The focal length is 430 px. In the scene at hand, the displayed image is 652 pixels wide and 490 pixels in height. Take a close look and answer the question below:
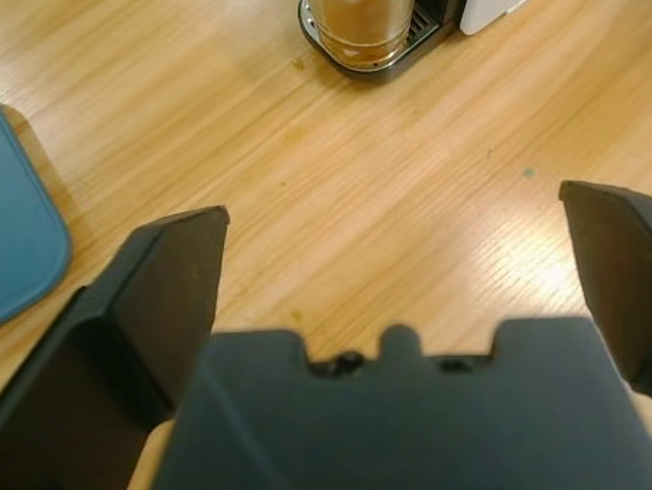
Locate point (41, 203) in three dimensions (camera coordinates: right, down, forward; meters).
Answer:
(-0.183, -0.027, 0.307)

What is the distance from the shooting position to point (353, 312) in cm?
28.1

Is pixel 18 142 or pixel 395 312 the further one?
pixel 18 142

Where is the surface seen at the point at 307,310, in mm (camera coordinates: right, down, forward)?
(-12, 42, 284)

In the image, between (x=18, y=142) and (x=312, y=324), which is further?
(x=18, y=142)

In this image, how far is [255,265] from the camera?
0.292m

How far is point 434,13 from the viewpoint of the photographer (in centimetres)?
28.7

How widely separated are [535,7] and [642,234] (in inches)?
12.61

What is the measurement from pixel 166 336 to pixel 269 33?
0.291 meters

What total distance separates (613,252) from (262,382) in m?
0.078

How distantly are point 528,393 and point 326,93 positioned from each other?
0.296 m

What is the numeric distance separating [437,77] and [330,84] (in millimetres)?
80

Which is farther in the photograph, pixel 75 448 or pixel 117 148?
pixel 117 148

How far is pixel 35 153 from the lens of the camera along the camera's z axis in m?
0.319

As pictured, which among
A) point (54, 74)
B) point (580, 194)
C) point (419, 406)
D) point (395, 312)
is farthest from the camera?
point (54, 74)

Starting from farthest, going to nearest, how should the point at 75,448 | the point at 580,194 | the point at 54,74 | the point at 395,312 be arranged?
the point at 54,74, the point at 395,312, the point at 580,194, the point at 75,448

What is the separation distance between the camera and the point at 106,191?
310 millimetres

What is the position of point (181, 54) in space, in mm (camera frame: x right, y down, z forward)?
(-103, -138, 327)

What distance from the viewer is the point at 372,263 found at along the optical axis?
0.939 ft

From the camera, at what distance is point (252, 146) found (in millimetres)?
309

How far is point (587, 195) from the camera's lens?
0.097m

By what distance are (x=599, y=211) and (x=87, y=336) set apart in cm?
10.6

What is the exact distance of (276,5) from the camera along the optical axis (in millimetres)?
330
